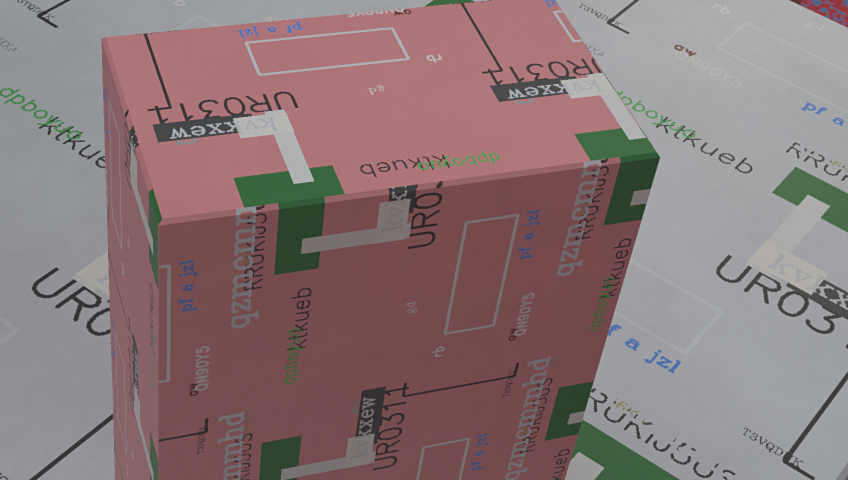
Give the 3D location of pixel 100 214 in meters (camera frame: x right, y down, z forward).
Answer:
(-0.111, -0.009, 0.514)

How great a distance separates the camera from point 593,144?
297mm

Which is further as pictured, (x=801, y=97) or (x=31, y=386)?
(x=801, y=97)

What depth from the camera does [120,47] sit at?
0.302 m

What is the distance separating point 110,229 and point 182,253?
0.067m

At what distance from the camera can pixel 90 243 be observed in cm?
50.3

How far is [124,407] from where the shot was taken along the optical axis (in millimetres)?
358

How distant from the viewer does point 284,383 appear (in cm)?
30.8

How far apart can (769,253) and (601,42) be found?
0.131 metres

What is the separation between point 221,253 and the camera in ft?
0.908

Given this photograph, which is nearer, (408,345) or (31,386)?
(408,345)

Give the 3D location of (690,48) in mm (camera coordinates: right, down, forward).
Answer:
(112, -80, 630)

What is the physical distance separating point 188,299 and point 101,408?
183mm

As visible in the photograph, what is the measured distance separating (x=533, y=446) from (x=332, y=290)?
0.084 metres

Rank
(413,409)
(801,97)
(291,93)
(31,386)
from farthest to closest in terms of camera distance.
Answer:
(801,97), (31,386), (413,409), (291,93)

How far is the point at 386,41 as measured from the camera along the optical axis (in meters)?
0.314

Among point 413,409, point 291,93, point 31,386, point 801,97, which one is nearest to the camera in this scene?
point 291,93

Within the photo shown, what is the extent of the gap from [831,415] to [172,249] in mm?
284

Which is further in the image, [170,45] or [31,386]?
[31,386]

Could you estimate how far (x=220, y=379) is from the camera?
0.301 metres

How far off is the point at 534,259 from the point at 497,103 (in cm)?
3.3

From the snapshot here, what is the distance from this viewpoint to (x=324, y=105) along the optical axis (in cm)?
29.6

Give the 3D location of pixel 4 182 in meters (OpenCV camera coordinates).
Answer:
(-0.145, -0.020, 0.520)
